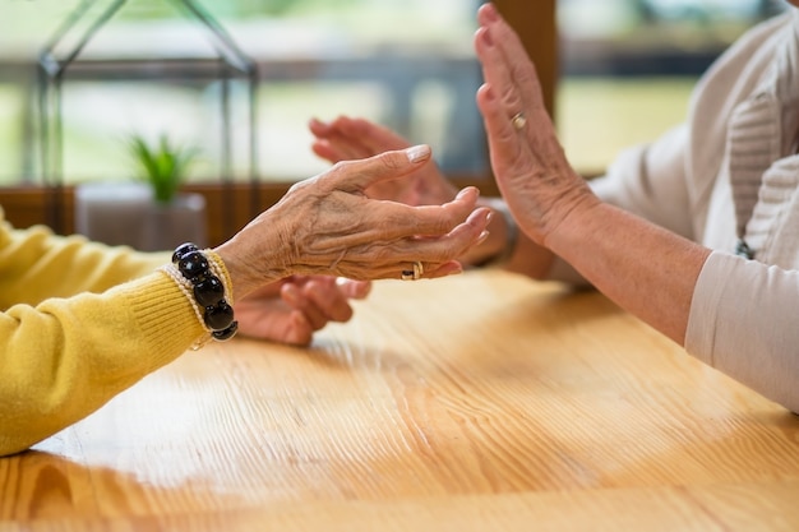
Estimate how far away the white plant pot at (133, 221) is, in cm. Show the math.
Endpoints: (75, 216), (205, 216)
Real size ~ 12.5 cm
Size in pixels = 205 - 75 = 130 px
Focal length ~ 2000 px
Depth = focal length * real size / size in pixels = 2000 * 12.5 / 130 = 192.3 cm
